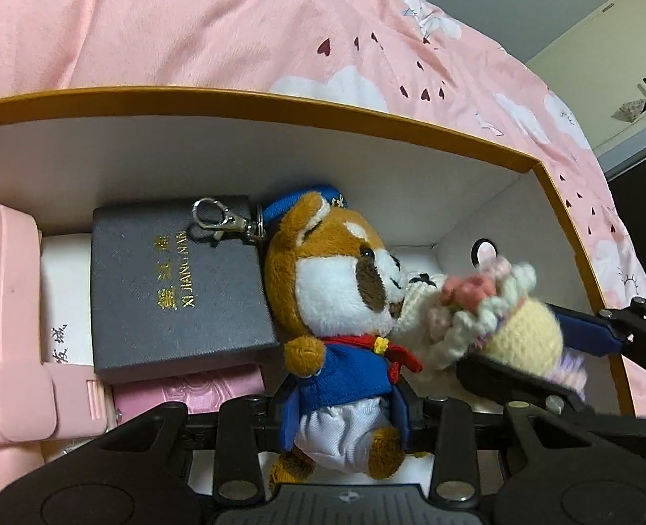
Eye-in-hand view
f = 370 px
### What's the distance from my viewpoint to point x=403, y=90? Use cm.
Roughly 31.8 centimetres.

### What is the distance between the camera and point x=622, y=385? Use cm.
Roughly 13.9 centimetres.

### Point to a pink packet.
x=192, y=389

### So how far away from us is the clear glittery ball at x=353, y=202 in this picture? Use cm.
I can't spot any clear glittery ball.

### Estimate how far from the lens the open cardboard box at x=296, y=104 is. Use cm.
Roughly 12.8 centimetres.

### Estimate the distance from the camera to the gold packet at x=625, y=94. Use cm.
I can't find the gold packet in this picture.

